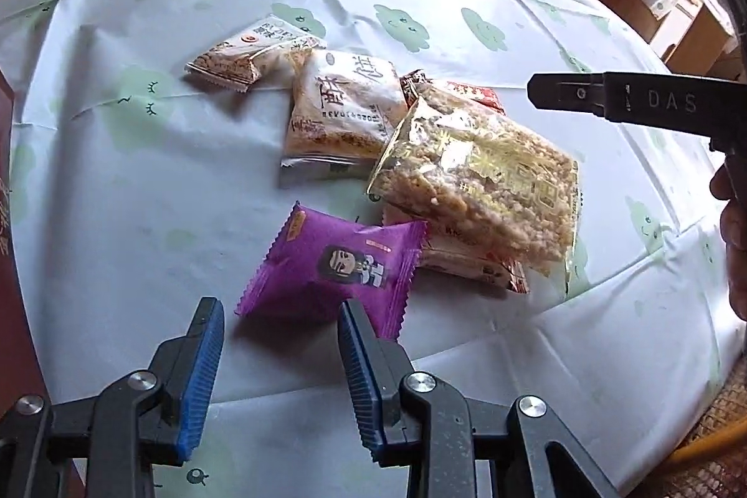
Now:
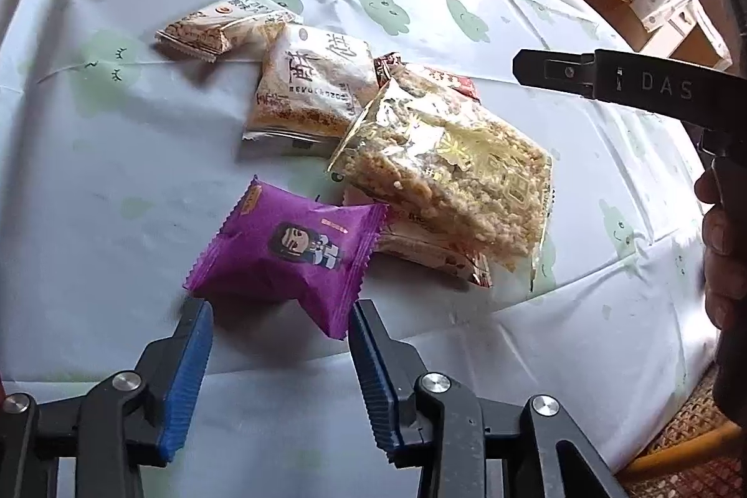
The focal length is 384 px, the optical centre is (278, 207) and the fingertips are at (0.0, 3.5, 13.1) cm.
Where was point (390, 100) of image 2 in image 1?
[421, 119]
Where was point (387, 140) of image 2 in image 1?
[421, 159]
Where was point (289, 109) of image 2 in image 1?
[324, 134]
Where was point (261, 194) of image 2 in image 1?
[306, 219]
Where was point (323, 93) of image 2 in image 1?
[355, 116]
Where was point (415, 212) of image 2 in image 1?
[452, 226]
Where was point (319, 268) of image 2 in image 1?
[367, 287]
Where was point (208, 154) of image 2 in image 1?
[248, 183]
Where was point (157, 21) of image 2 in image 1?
[186, 53]
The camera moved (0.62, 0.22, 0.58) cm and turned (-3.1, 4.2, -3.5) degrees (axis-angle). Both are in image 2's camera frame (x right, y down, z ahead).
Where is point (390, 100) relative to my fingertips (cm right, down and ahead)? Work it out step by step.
Same point in image 1: (421, 119)
Lens distortion: small
Without the rotation = (421, 119) rotated by (3.1, -4.2, 3.5) degrees = (397, 107)
Disparity in x = 397 - 390 = 7 px, too small to triangulate
Depth ≈ 17.3 cm
Right of the camera ≈ 5.4 cm
Down from the camera ≈ -5.1 cm
Offset = (right, down, depth) - fingertips = (5.4, -5.1, 17.3) - (0.0, 3.5, 13.1) = (5.4, -8.6, 4.2) cm
Between the fingers? no
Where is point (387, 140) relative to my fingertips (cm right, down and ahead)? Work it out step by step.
Same point in image 1: (421, 159)
Lens distortion: small
Without the rotation = (421, 159) rotated by (3.1, -4.2, 3.5) degrees = (394, 147)
Disparity in x = 394 - 387 = 7 px, too small to triangulate
Depth ≈ 16.3 cm
Right of the camera ≈ 4.8 cm
Down from the camera ≈ -2.9 cm
Offset = (right, down, depth) - fingertips = (4.8, -2.9, 16.3) - (0.0, 3.5, 13.1) = (4.8, -6.4, 3.2) cm
Between the fingers? no
